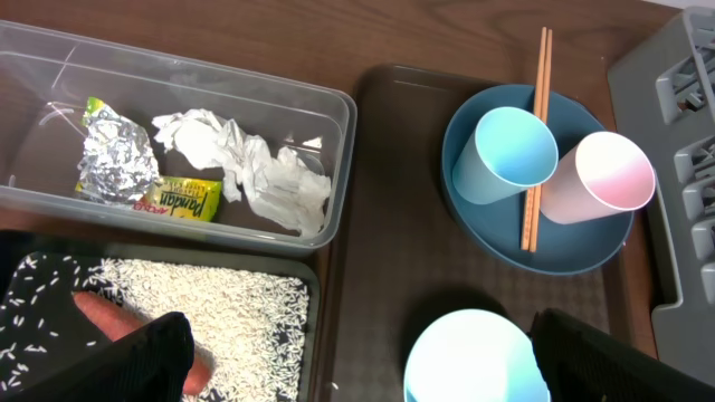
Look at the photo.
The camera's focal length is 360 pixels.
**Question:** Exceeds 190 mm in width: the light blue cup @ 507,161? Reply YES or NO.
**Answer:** NO

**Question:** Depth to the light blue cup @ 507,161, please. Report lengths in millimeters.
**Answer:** ~364 mm

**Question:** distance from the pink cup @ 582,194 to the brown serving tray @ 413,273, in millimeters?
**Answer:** ~166 mm

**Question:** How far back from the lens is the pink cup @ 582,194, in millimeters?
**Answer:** ~318 mm

